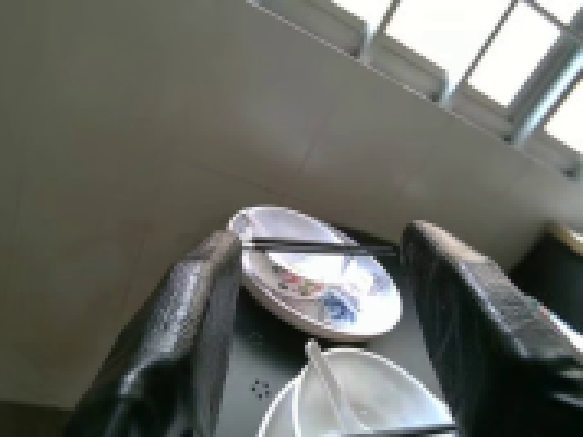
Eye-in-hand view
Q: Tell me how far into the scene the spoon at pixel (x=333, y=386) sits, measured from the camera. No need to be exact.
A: 25 centimeters
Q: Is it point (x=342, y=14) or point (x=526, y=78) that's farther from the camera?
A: point (x=526, y=78)
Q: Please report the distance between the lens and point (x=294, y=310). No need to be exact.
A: 34 centimeters
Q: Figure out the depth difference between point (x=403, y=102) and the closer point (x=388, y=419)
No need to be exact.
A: 30 centimeters
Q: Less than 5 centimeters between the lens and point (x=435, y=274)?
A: no
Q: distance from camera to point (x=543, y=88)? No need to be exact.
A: 70 centimeters
